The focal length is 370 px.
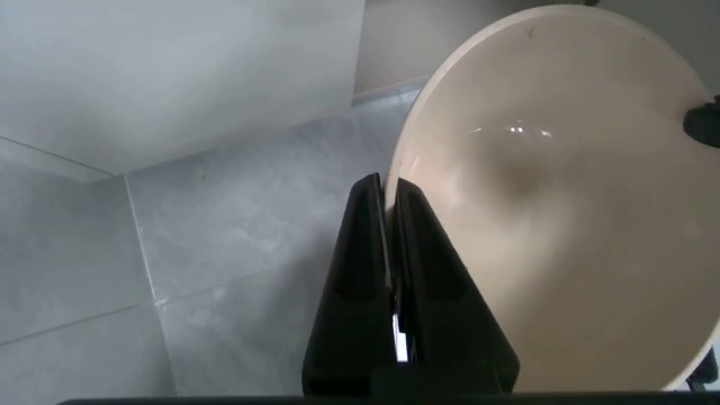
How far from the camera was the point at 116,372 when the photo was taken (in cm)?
51.8

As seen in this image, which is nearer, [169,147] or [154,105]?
[154,105]

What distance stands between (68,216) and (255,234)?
27.7 cm

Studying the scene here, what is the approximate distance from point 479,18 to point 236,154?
492 mm

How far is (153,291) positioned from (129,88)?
0.429m

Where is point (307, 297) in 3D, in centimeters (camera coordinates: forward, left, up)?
(67.2, 9.5, -16.7)

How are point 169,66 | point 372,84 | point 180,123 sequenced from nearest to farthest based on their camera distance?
point 169,66, point 180,123, point 372,84

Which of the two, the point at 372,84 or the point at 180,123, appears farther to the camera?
the point at 372,84

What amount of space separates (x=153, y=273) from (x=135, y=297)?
2.13 inches

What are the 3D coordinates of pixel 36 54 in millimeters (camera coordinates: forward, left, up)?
(269, 240, 113)

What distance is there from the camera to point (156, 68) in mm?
330

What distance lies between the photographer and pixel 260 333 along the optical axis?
0.659 m

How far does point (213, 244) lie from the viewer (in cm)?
66.5

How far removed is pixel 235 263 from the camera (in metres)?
0.666

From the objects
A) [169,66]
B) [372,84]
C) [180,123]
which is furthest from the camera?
[372,84]

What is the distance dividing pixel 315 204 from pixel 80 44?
451 mm

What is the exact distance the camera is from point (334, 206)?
69.1cm

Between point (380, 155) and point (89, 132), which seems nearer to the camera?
point (89, 132)

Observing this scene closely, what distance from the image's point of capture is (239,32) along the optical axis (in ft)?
1.049

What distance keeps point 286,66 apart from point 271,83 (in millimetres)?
36

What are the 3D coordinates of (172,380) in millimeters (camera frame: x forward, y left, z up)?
(644, 332, -310)

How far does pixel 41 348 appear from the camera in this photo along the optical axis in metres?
0.412

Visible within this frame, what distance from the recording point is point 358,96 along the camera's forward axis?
59.2 cm
